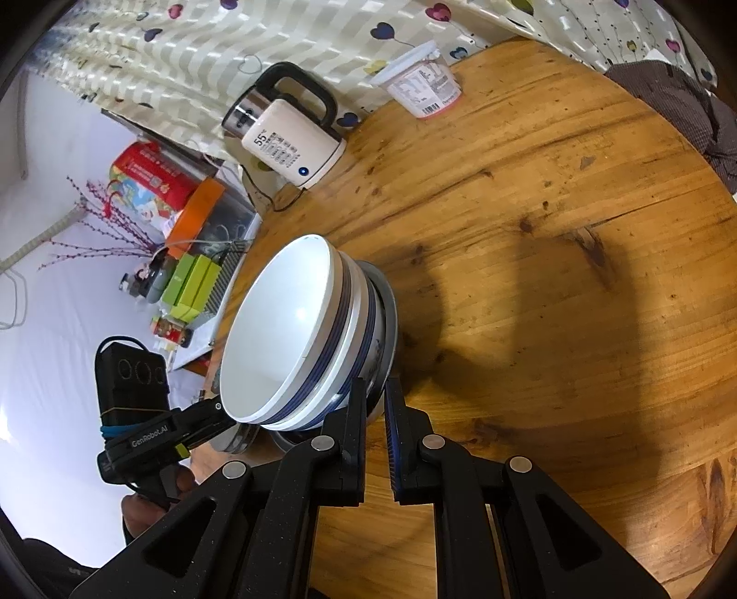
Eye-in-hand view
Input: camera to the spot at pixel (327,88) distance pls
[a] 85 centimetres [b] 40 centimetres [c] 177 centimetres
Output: [b]
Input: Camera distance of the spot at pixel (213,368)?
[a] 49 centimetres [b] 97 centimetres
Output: [a]
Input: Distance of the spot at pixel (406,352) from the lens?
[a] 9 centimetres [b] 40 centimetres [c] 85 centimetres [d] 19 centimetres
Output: [d]
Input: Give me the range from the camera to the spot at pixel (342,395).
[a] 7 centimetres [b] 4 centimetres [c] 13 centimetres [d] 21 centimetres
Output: [c]
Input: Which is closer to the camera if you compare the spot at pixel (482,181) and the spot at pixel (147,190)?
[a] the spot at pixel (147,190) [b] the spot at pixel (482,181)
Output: [b]
